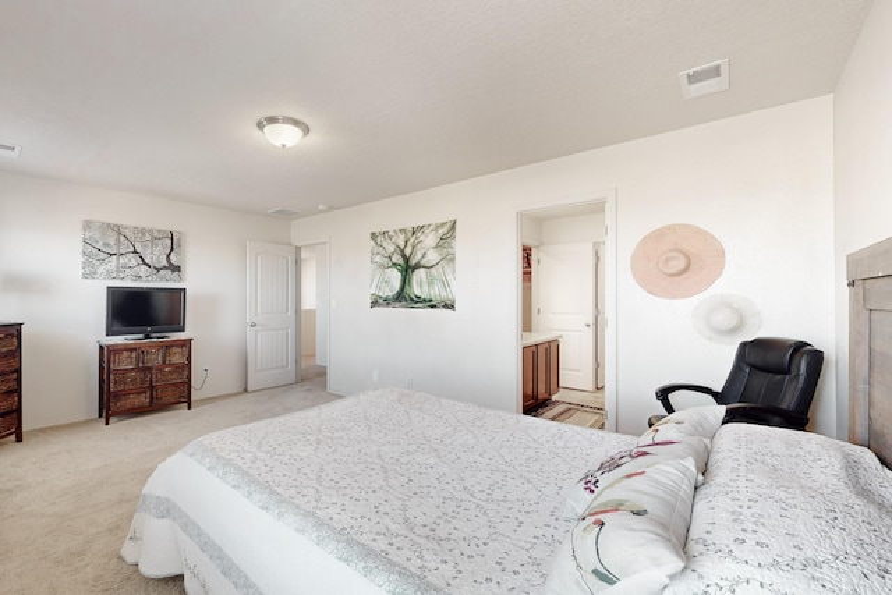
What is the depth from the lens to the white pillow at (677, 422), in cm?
144.7
